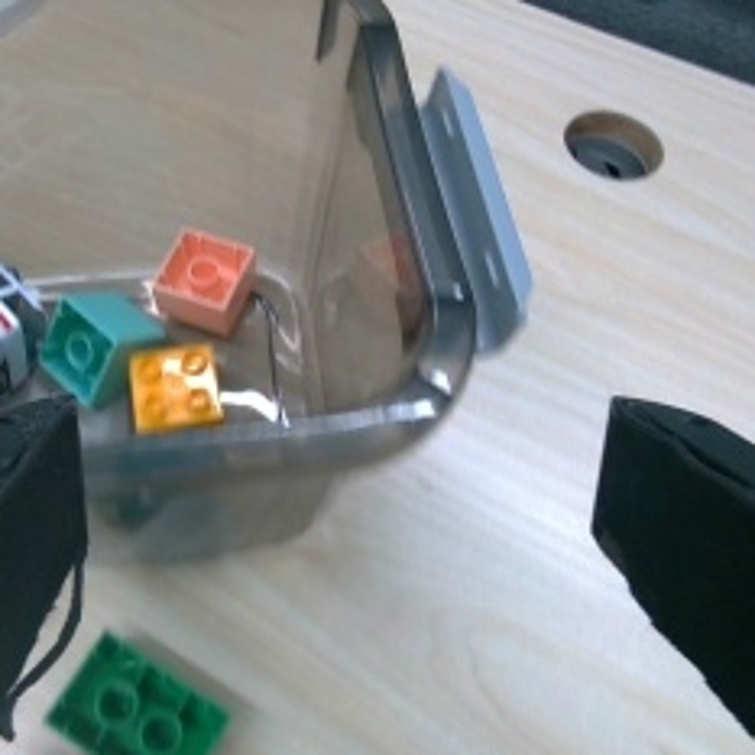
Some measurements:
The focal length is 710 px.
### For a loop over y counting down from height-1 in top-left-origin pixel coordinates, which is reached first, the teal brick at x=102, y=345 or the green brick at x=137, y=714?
the green brick

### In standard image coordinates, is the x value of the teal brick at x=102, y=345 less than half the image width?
yes

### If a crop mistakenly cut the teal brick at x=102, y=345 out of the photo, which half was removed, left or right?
left

